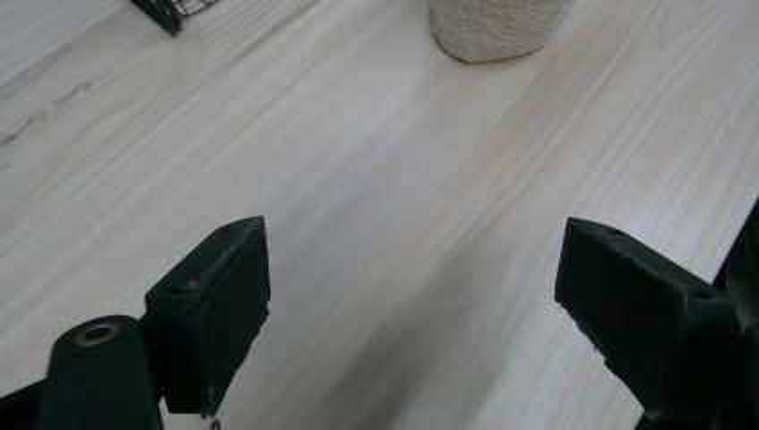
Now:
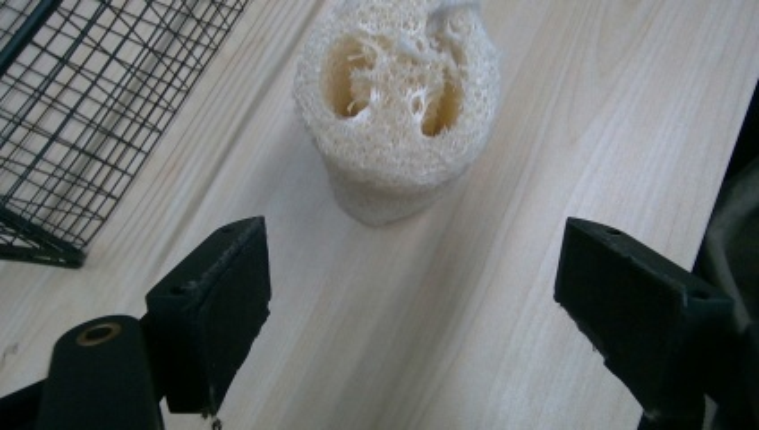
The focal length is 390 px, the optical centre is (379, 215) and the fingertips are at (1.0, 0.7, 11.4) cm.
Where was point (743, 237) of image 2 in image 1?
out of view
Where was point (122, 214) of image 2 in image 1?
[228, 4]
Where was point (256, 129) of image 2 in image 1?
out of view
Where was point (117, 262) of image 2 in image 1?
[209, 41]
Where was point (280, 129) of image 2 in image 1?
out of view
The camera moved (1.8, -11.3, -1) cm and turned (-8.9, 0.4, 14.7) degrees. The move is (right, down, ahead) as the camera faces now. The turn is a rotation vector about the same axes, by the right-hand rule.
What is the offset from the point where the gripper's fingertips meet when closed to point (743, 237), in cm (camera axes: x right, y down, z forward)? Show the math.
In image 1: out of view, so can't triangulate
Depth ≈ 25.2 cm
Right of the camera ≈ 23.8 cm
Down from the camera ≈ 1.4 cm
From the fingertips = (right, down, depth) - fingertips = (23.8, 1.4, 25.2) - (1.0, 0.7, 11.4) = (22.8, 0.7, 13.8) cm
Between the fingers? no
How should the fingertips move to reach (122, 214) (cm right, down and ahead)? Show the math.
In image 1: (228, 4)
Lens distortion: small
With the camera's turn undone = (228, 4) rotated by (8.9, -0.4, -14.7) degrees = (149, -30)
Shift in y = -30 - 214 = -244 px
Pixels from centre = -30 - 215 = -245 px
Depth = (focal length × move down - pixels from centre × move ahead) / shift = (390 × (-11.3) - (-245) × (-1)) / (-244) = (-4407 - 245) / (-244) = -4652 / (-244) = 19.1 cm
Right of the camera = (x - centre x) × depth / focal length = (122 - 379) × 19.1 / 390 = -12.6 cm
Down from the camera = (y - centre y) × depth / focal length = (214 - 215) × 19.1 / 390 = 0.0 cm
From the fingertips = (right, down, depth) - fingertips = (-12.6, 0.0, 19.1) - (1.0, 0.7, 11.4) = (-13.6, -0.7, 7.7) cm
Between the fingers? no
